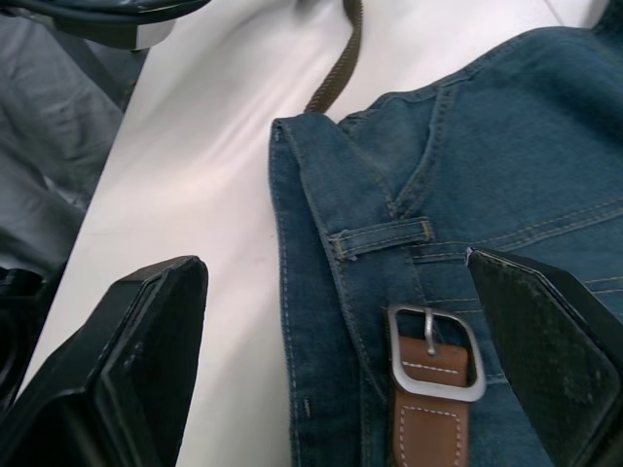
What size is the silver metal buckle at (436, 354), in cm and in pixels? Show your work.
Actual span ≈ 3.5 cm
Edges: (433, 310), (440, 397)
Span in the image = √((440 - 433)² + (397 - 310)²) = 87 px
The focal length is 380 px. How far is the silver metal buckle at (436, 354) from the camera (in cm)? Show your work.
Distance from the camera = focal length · actual span / span in the image = 380 · 3.5 / 87 = 15.3 cm
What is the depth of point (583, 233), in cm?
19.7
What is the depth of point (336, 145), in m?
0.22
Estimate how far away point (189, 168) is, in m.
0.29
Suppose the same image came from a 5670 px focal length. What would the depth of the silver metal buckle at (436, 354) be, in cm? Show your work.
Distance from the camera = focal length · actual span / span in the image = 5670 · 3.5 / 87 = 228.1 cm
